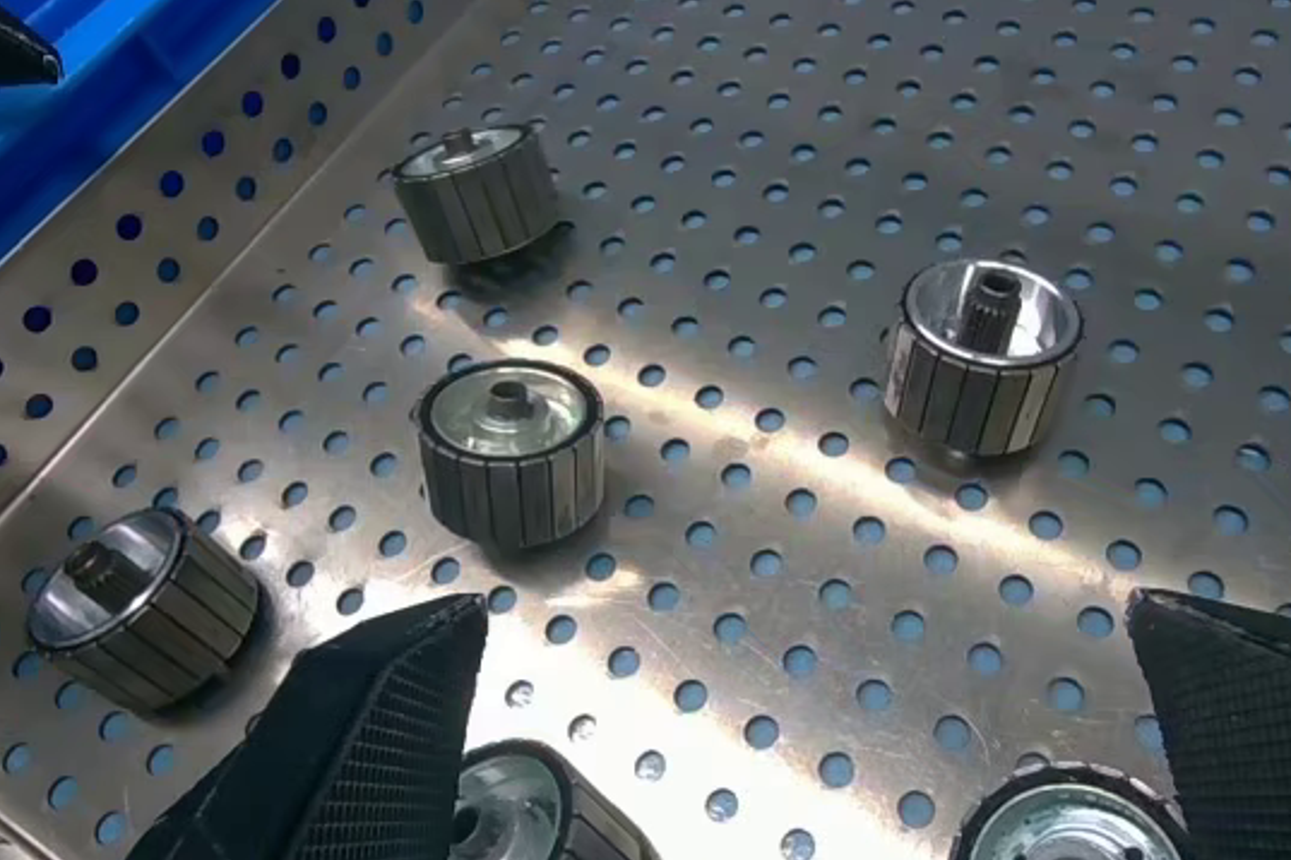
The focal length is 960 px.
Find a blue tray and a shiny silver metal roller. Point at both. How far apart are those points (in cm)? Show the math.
Blue tray: pixel (138, 13), depth ≈ 22.7 cm
Shiny silver metal roller: pixel (986, 335), depth ≈ 19.2 cm
Offset across the image ≈ 21.1 cm
Depth offset = 22.7 - 19.2 = 3.5 cm
Distance = √(offset across the image² + depth offset²) = √(21.1² + 3.5²) = 21.4 cm
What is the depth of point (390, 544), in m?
0.223
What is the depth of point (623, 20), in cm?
30.4
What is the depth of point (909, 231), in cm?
24.5
